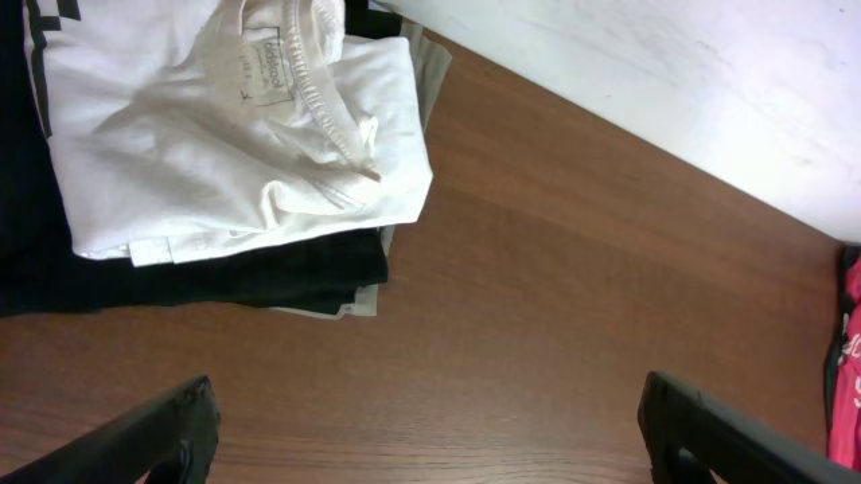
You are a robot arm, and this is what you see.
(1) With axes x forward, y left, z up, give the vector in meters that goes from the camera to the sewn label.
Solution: [0.264, 0.100, 0.092]
